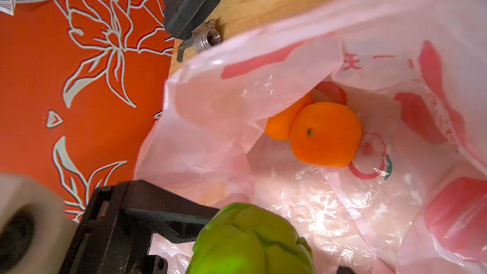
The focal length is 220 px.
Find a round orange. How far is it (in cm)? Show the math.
Location: (326, 134)
Edge pixels: (291, 128), (360, 139)
Apparent span = sqrt((360 - 291)^2 + (139 - 128)^2) = 70 px
True span: about 7.2 cm
Distance from the camera = focal length * true span / apparent span = 220 * 7.2 / 70 = 22.6 cm
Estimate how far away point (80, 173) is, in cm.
63.4
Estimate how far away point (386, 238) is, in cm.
22.3
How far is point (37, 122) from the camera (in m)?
0.567
